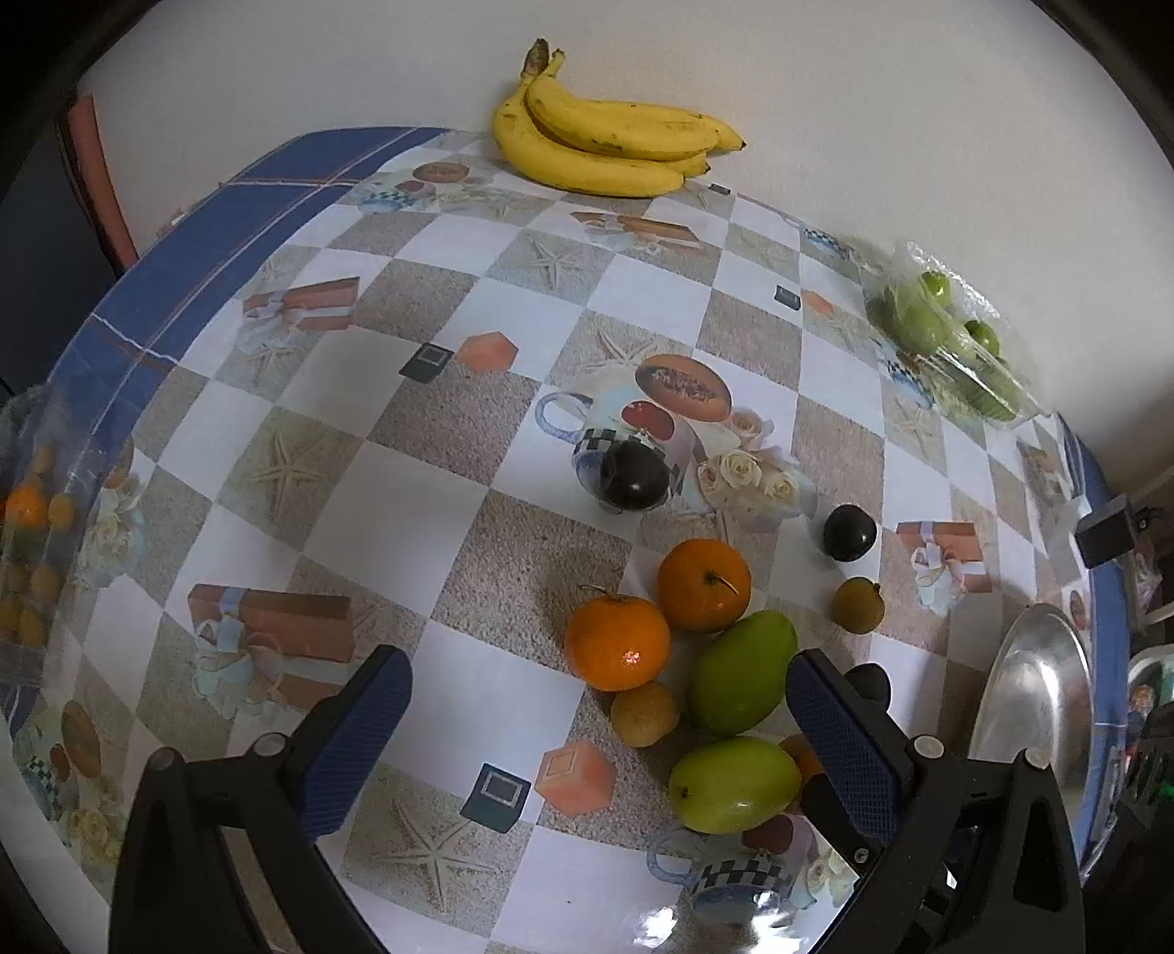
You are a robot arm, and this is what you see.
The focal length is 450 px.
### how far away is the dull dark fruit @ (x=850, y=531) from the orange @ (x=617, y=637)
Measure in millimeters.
126

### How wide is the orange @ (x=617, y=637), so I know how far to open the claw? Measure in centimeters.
3.6

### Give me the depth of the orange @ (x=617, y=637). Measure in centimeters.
14.4

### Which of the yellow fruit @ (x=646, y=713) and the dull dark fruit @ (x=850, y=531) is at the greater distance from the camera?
dull dark fruit

